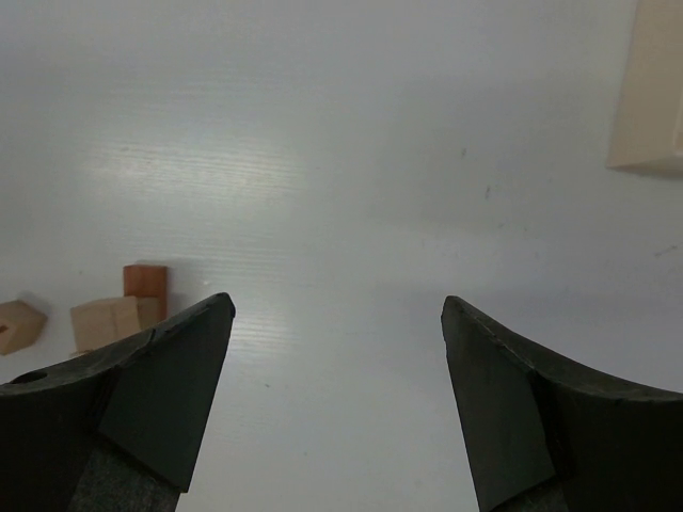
1. Placing cropped thumbnails of the plain tan cube @ (648, 132) and the plain tan wooden block @ (22, 322) side by side in their original left-to-right order, which would be at the right end, the plain tan cube @ (648, 132) or the plain tan wooden block @ (22, 322)?
the plain tan cube
2. Sorting the plain tan cube @ (648, 132) and the plain tan wooden block @ (22, 322) by pixel row counted from the top, largest first, which ends up first in the list: the plain tan wooden block @ (22, 322) or the plain tan cube @ (648, 132)?
the plain tan wooden block
3. For a vector drawn from the plain tan wooden block @ (22, 322) to the plain tan cube @ (648, 132) in image coordinates, does its horizontal component point left or right?
right
